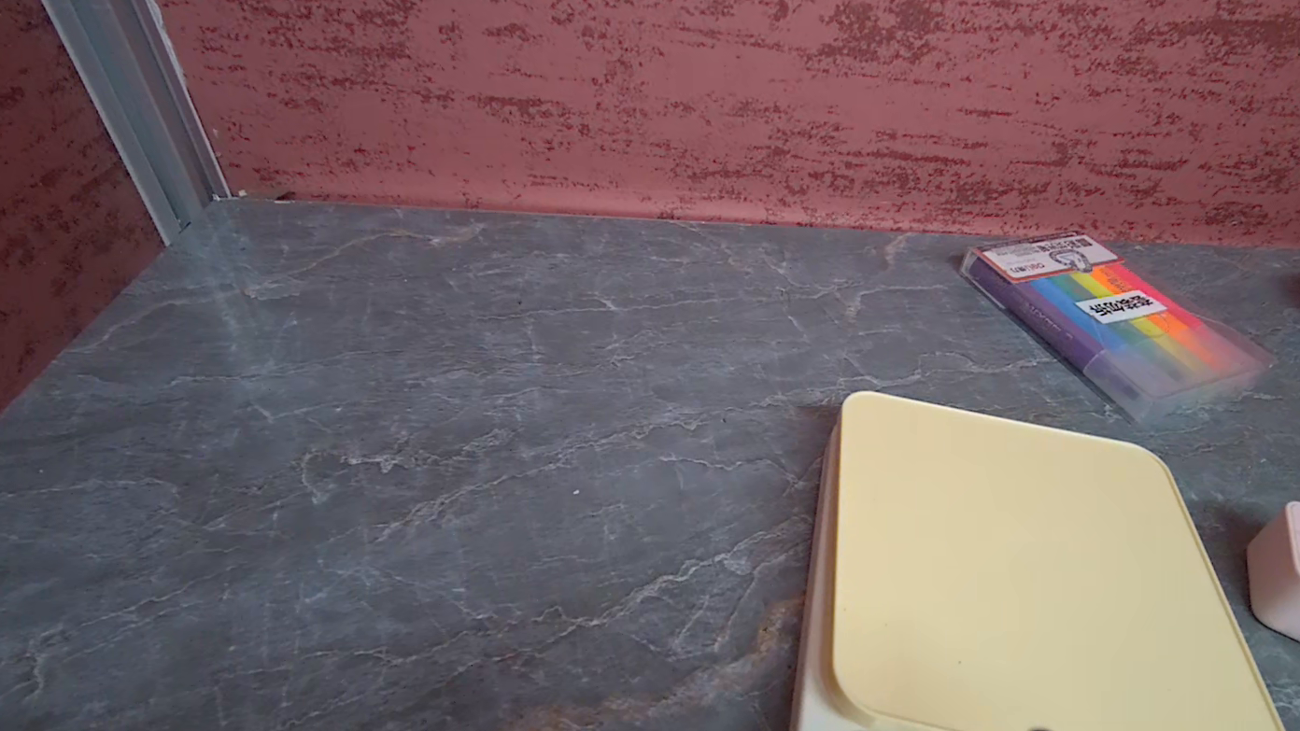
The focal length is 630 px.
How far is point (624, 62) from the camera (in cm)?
38.5
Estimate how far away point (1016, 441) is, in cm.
24.4
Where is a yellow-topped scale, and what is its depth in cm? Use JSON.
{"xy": [1025, 570], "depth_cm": 20.3}
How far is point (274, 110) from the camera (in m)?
0.393
